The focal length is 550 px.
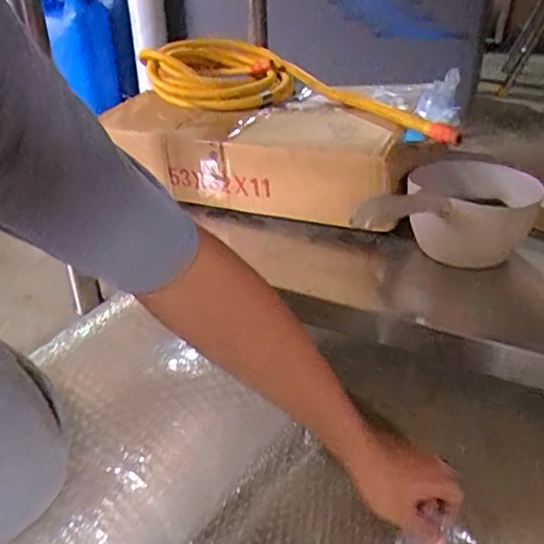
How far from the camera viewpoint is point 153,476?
0.454 metres

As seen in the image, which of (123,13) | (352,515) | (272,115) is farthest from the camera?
(123,13)

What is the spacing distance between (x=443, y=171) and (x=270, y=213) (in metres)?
0.250

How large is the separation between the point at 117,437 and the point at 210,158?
1.555 ft

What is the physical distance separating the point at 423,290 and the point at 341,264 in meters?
0.120

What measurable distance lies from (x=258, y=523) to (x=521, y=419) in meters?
0.301

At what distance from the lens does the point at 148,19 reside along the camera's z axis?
178.4 centimetres

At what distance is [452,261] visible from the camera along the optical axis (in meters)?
0.708

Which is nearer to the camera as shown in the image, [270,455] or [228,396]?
[228,396]

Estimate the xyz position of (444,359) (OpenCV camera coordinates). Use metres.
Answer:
(0.191, 0.097, 0.610)

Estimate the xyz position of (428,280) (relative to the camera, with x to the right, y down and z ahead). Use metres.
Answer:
(0.213, 0.012, 0.748)

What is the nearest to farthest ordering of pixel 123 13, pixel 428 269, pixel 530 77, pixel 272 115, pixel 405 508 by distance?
pixel 405 508, pixel 428 269, pixel 272 115, pixel 123 13, pixel 530 77

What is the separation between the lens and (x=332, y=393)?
446mm

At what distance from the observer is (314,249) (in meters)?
0.806

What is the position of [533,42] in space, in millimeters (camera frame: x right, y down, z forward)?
(935, -822, 1976)

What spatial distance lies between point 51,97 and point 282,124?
0.518m

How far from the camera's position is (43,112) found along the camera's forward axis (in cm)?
29.9

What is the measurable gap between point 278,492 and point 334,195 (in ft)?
1.233

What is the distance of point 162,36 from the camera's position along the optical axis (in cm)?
182.1

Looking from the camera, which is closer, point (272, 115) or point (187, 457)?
point (187, 457)

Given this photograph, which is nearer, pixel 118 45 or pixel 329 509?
pixel 329 509

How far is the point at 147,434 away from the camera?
46.7cm

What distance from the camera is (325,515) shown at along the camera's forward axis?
56.9cm
